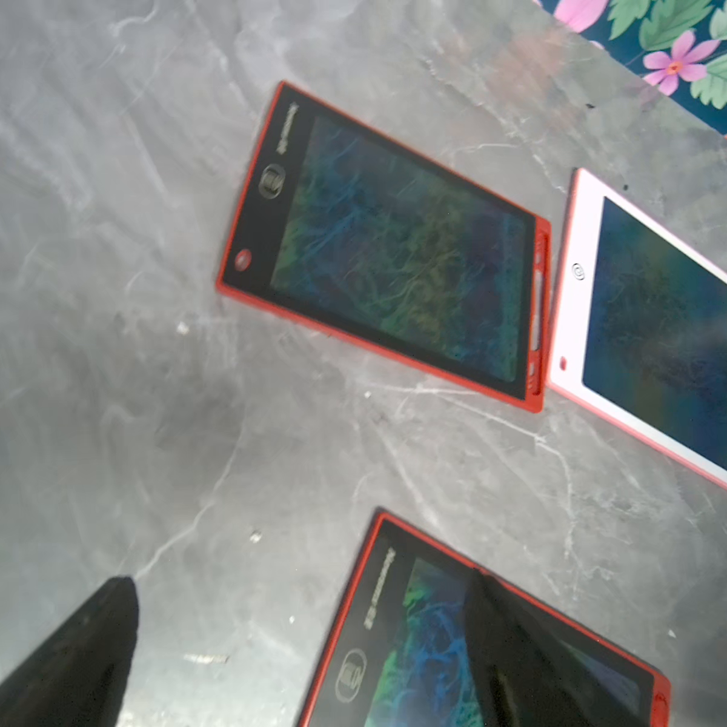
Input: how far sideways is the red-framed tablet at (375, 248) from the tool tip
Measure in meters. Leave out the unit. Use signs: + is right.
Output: 0.038
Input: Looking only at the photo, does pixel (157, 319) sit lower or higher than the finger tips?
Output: higher
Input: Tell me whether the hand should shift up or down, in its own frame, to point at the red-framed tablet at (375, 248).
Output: up
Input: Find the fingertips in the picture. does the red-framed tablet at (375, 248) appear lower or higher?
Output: higher
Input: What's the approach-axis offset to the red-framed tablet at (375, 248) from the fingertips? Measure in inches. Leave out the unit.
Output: 7.7
